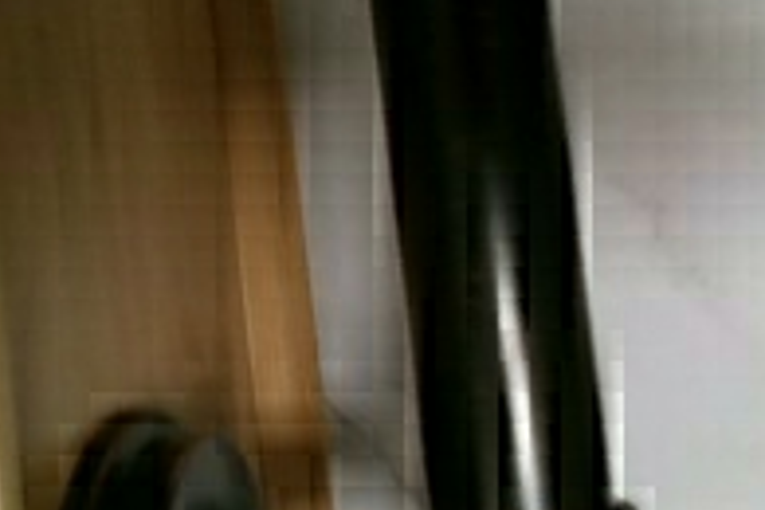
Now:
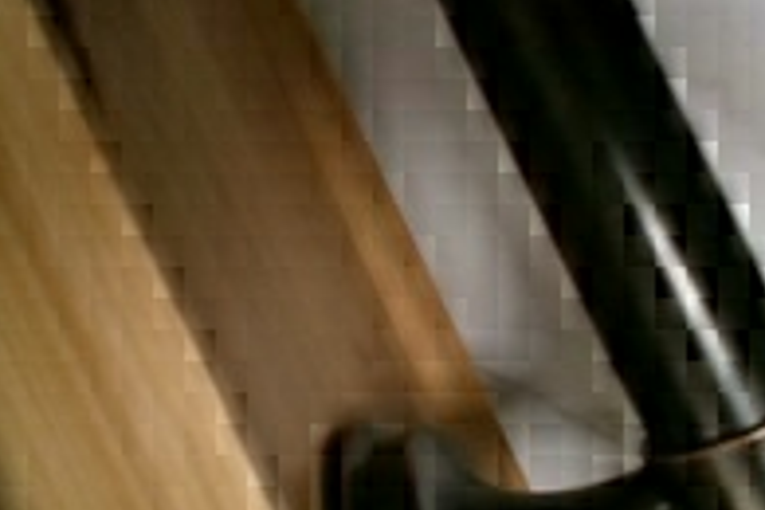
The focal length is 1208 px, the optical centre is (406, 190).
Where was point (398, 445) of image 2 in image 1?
[178, 447]
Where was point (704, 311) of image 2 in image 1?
[527, 403]
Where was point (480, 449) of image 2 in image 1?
[299, 485]
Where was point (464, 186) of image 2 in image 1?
[374, 220]
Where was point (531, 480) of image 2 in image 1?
out of view
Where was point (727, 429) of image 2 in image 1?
out of view
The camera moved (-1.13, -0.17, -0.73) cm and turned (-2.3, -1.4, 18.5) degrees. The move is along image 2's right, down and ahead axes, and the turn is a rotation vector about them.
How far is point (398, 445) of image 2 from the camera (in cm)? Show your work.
Same point in image 1: (178, 447)
Lens distortion: small
Corrected for the turn = (178, 447) rotated by (2.3, 1.4, -18.5) degrees = (294, 450)
Shift in x = 294 - 398 = -104 px
Pixels from centre = 294 - 406 = -112 px
Depth = (focal length * move right - pixels from centre * move ahead) / shift = (1208 * (-1.13) - (-112) * (-0.73)) / (-104) = (-1365.04 - 81.76) / (-104) = -1446.8 / (-104) = 13.9 cm
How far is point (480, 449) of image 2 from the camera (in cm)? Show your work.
Same point in image 1: (299, 485)
Lens distortion: small
Corrected for the turn = (299, 485) rotated by (2.3, 1.4, -18.5) degrees = (419, 448)
Shift in x = 419 - 480 = -61 px
Pixels from centre = 419 - 406 = 13 px
Depth = (focal length * move right - pixels from centre * move ahead) / shift = (1208 * (-1.13) - 13 * (-0.73)) / (-61) = (-1365.04 - (-9.49)) / (-61) = -1355.55 / (-61) = 22.2 cm
